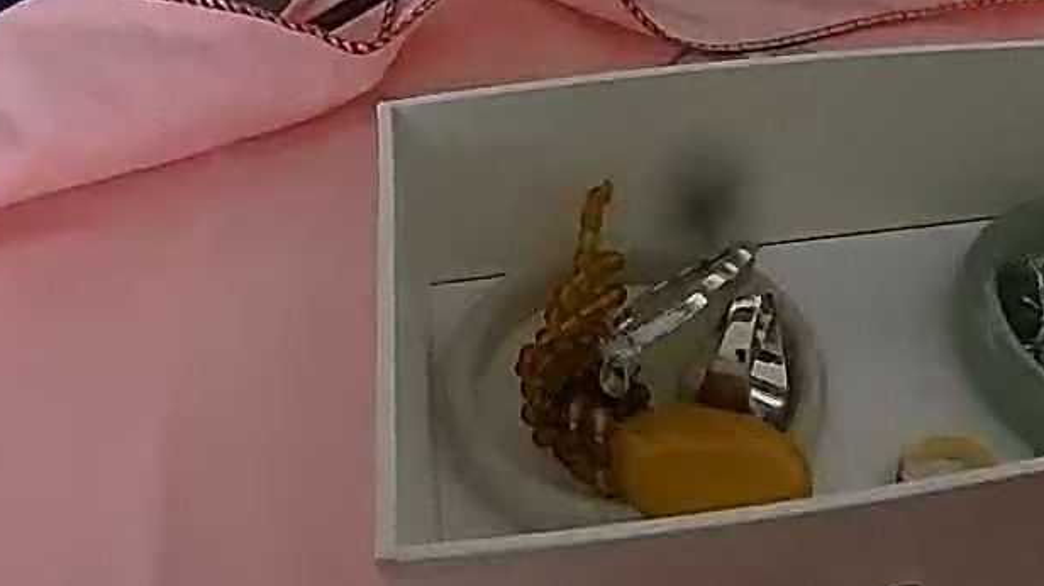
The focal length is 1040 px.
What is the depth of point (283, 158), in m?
0.251
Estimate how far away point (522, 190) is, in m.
0.195
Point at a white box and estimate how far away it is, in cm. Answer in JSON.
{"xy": [865, 170], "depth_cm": 19.4}
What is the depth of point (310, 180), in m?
0.244
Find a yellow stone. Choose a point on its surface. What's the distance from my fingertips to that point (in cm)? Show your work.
Where the fingertips would meet: pixel (438, 579), depth: about 13.1 cm
Yellow stone: pixel (677, 459), depth: about 15.5 cm
Forward = object depth - fingertip depth = 15.5 - 13.1 = 2.4 cm
Right of the fingertips: about 3.6 cm
Down from the fingertips: about -1.2 cm
Total distance = sqrt(forward^2 + right^2 + down^2) = sqrt(2.4^2 + 3.6^2 + (-1.2)^2) = 4.5 cm
